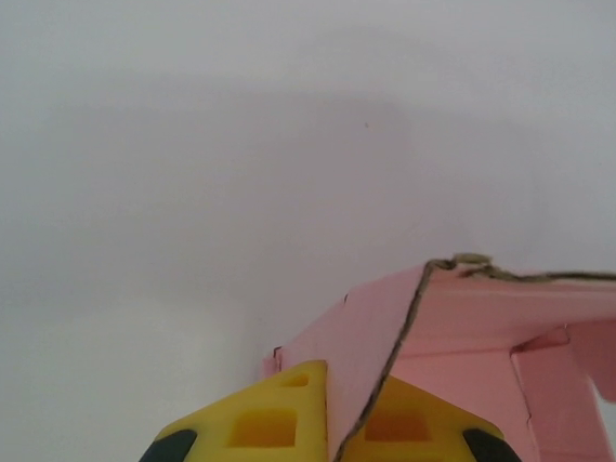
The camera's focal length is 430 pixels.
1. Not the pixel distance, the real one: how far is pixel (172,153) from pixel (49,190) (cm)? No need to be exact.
7 cm
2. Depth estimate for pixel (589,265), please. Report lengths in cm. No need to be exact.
The depth is 28 cm.
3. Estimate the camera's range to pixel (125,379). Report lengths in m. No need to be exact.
I'd estimate 0.20 m.
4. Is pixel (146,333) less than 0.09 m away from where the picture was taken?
No.
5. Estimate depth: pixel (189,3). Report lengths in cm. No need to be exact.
Close to 28 cm.
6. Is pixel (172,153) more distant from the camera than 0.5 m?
No.
